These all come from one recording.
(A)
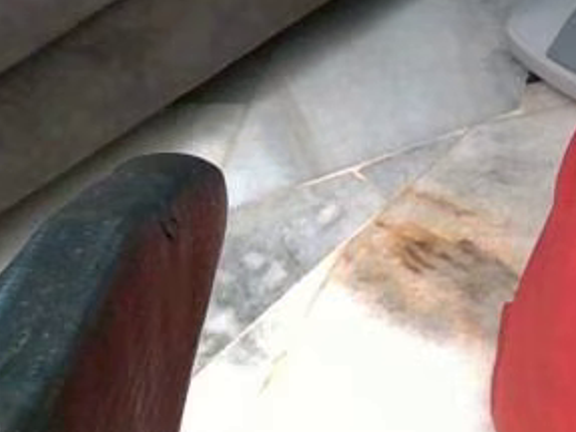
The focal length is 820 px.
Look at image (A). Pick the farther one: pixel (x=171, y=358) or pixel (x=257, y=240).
That's pixel (x=257, y=240).
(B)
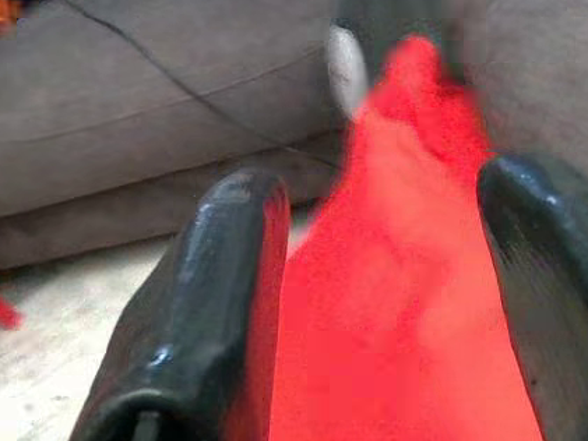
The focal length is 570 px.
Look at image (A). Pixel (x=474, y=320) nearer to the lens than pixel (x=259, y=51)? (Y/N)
Y
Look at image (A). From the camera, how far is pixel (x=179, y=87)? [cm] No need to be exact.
Approximately 73 centimeters.
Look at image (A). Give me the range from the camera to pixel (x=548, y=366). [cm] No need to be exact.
Close to 41 centimeters.
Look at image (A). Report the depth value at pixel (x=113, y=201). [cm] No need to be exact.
About 9 centimeters.
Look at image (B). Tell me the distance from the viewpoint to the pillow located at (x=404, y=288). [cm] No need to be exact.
Maybe 28 centimeters.
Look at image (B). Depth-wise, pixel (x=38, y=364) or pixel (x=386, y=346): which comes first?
Going with pixel (x=386, y=346).
